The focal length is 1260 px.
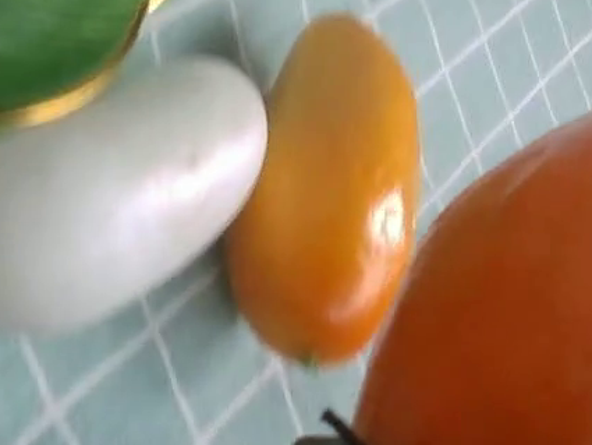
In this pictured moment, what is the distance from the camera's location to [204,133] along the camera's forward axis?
32.7 centimetres

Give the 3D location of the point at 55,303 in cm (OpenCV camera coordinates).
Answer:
(-5.3, 1.8, 27.5)

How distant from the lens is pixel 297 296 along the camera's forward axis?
0.370m

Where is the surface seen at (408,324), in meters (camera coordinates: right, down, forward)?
(0.010, 0.009, 0.111)

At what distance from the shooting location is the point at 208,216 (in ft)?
1.080

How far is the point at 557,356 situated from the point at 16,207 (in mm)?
189

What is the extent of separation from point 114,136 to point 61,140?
0.017m

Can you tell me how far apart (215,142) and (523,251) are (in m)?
0.234

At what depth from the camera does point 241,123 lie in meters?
0.345

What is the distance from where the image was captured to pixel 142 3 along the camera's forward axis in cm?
33.6

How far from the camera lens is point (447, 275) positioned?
0.358 feet

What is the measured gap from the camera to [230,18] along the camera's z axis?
1.484 feet

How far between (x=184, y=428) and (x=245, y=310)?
1.65 inches

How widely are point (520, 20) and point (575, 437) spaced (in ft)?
1.992

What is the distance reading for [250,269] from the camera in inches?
14.79

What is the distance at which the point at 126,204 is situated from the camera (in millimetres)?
291

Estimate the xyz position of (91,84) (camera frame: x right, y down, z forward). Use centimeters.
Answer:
(-5.0, -3.4, 30.6)

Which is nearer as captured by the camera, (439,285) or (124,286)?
(439,285)

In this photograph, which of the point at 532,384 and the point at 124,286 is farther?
the point at 124,286
